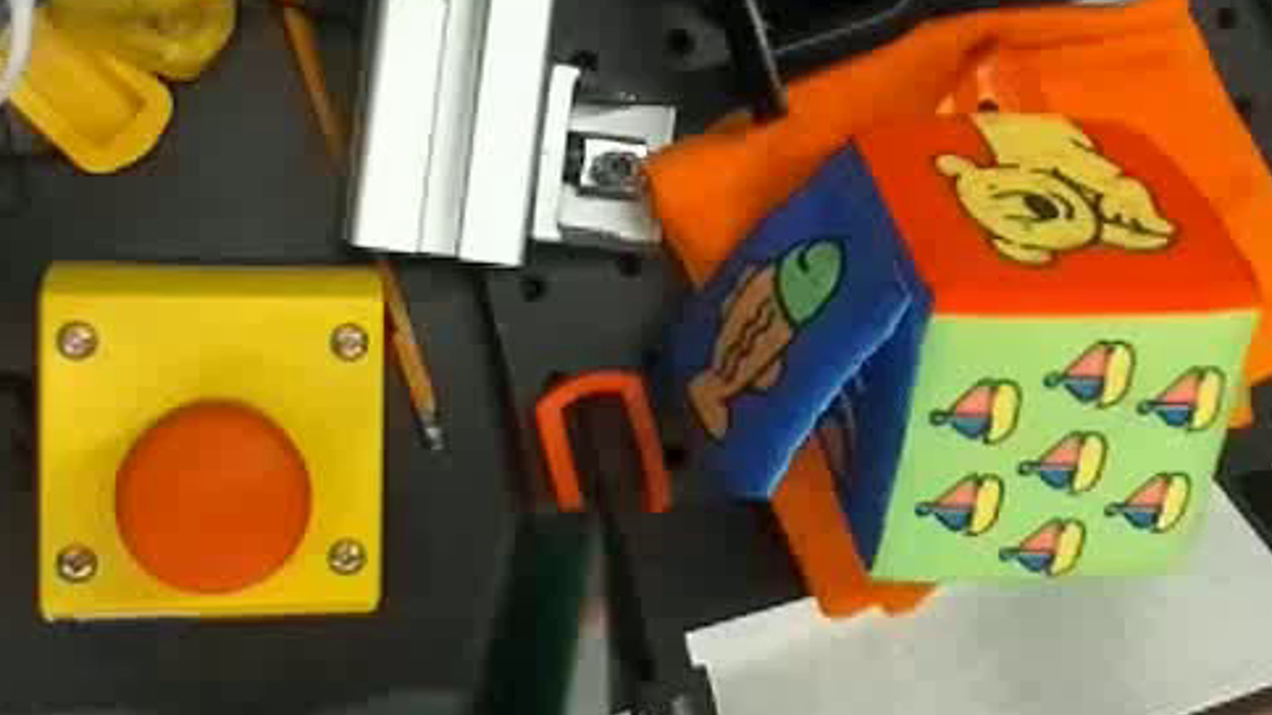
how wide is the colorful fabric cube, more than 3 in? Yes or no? Yes
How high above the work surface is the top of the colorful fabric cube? About 4.7 in
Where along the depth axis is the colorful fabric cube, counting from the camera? About 16.0 in
